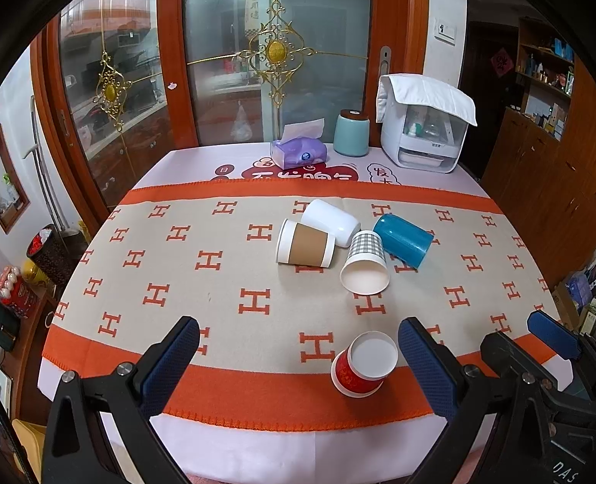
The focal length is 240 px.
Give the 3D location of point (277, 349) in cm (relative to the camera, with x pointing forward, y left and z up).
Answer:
(29.2, 2.7, -14.3)

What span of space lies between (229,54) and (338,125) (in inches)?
17.28

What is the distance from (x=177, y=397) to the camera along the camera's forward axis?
0.231m

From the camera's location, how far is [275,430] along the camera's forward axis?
8.44 inches

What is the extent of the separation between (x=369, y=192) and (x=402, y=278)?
0.840ft

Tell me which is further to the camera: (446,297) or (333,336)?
(446,297)

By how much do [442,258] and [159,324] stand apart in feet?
1.717

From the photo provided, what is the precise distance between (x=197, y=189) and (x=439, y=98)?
71.5cm

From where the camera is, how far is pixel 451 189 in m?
0.603

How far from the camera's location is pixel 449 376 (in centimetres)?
6.1

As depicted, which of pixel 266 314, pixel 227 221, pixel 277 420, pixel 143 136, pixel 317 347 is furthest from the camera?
pixel 143 136

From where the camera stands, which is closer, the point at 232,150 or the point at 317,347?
the point at 317,347

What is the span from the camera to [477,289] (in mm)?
354

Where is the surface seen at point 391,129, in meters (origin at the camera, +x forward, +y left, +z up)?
(0.626, -0.286, 0.348)

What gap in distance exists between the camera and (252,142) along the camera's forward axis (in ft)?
2.696

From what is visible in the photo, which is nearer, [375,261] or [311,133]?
[375,261]

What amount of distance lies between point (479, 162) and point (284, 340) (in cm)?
261.0

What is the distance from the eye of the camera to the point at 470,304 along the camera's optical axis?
33.3cm

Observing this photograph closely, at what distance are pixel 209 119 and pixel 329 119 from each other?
434mm

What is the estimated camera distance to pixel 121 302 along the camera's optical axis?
0.324m

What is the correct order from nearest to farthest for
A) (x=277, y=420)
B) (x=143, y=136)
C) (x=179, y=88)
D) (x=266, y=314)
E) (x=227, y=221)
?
(x=277, y=420)
(x=266, y=314)
(x=227, y=221)
(x=179, y=88)
(x=143, y=136)

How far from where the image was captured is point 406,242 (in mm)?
372

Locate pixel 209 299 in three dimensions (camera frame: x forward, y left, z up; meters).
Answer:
(0.343, 0.139, -0.088)
